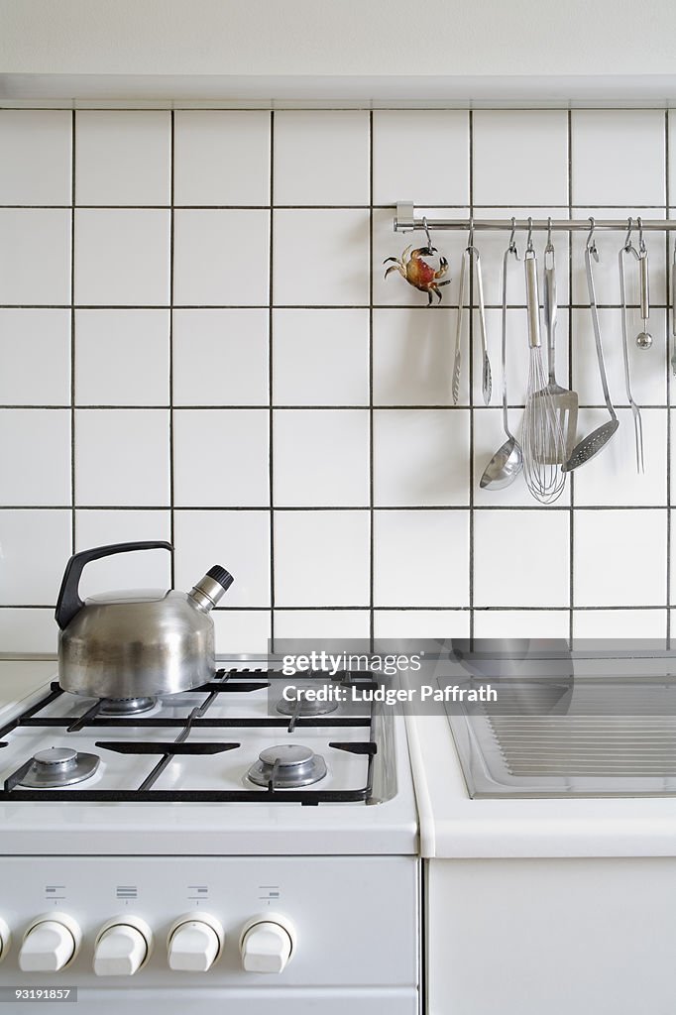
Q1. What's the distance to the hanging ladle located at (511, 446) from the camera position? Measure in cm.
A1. It's 154.7 centimeters away.

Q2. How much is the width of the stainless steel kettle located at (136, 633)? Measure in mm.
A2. roughly 196 millimeters

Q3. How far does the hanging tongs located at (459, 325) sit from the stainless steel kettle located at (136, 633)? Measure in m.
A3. Roughly 0.662 meters in a straight line.

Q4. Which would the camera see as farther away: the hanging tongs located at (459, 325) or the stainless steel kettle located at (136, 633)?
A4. I think the hanging tongs.

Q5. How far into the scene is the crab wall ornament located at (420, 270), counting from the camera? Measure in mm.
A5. I'd estimate 1521 millimeters.

